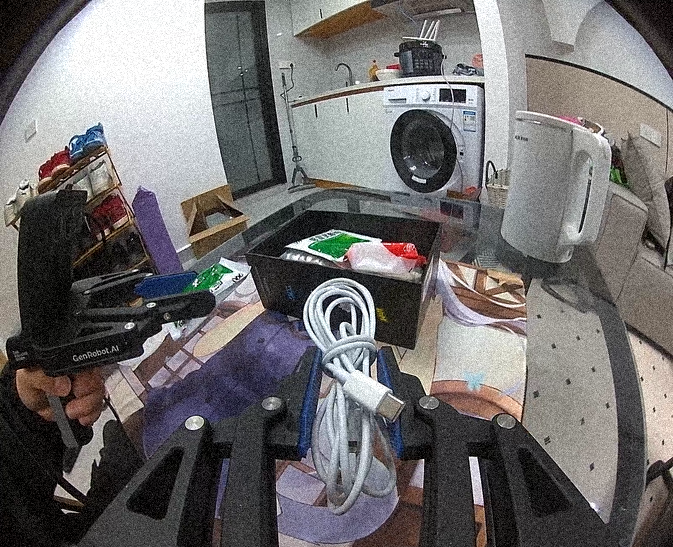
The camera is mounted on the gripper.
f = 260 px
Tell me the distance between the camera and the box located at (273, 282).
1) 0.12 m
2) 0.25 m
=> 2
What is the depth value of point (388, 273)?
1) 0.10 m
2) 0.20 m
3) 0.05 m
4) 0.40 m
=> 2
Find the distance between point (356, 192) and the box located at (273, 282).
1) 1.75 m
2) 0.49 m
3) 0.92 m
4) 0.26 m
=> 2
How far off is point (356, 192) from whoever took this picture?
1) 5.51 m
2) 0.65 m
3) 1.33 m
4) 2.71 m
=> 2
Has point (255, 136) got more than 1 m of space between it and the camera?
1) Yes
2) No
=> 1
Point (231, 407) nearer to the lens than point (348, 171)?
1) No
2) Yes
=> 2
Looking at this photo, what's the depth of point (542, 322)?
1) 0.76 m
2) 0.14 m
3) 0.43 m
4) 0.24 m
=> 1
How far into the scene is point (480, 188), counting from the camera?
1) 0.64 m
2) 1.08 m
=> 2
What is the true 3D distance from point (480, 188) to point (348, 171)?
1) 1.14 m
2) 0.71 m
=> 1
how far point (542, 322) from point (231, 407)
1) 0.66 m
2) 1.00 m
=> 2
